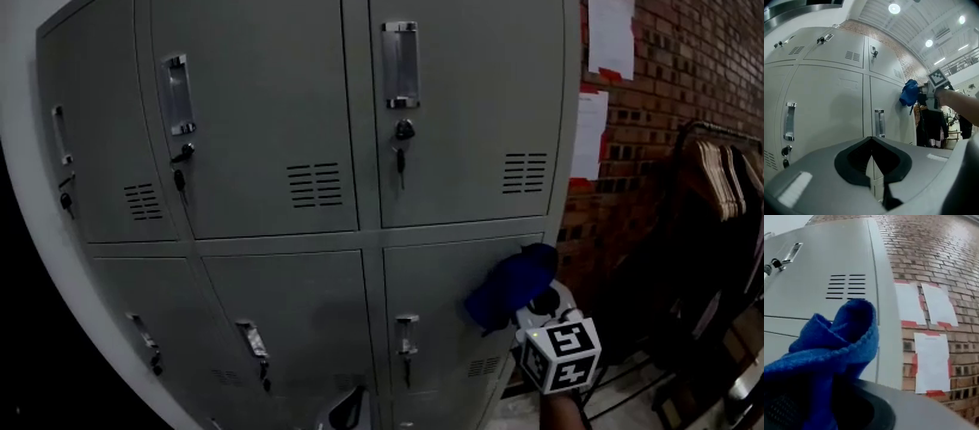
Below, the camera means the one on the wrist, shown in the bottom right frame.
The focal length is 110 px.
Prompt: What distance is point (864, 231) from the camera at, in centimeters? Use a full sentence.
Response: The estimated depth of point (864, 231) from the camera is 29.6 cm.

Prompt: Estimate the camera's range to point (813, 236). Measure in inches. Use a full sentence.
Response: In camera coordinates, point (813, 236) has a depth of 11.0 in.

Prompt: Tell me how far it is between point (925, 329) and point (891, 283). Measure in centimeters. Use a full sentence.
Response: The real-world distance between point (925, 329) and point (891, 283) is approximately 55.5 cm.

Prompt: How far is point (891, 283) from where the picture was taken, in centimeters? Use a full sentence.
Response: The z-distance from the camera to point (891, 283) is 20.1 cm.

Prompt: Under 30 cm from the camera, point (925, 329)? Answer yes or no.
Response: no

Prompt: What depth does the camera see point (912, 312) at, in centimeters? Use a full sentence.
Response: Point (912, 312) is at a depth of 70.7 cm.

